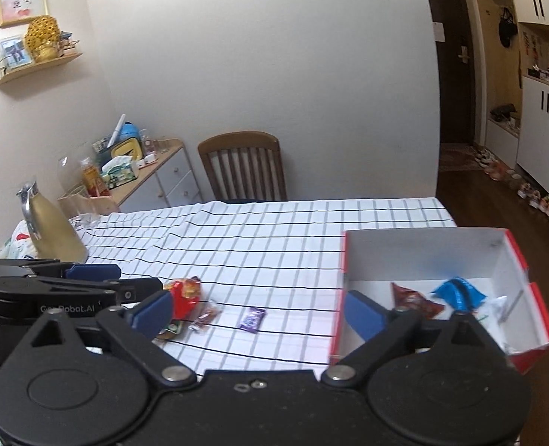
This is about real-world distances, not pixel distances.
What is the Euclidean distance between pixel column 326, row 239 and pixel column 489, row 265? Somewhere around 318mm.
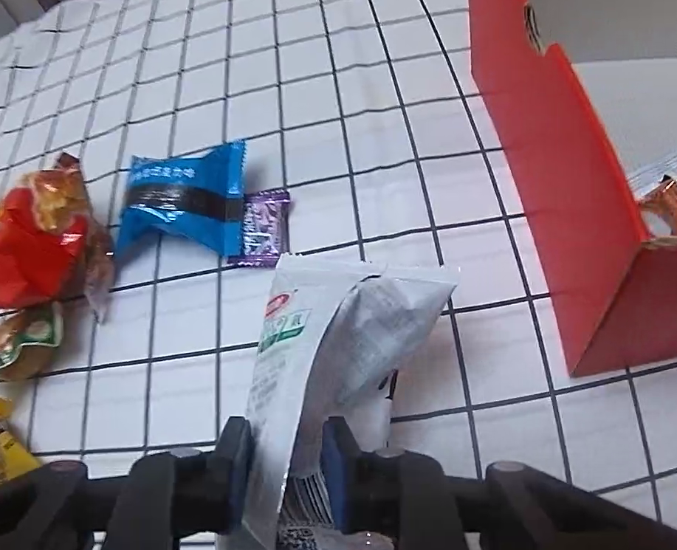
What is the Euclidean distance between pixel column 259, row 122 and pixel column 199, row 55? Somewhere around 105mm.
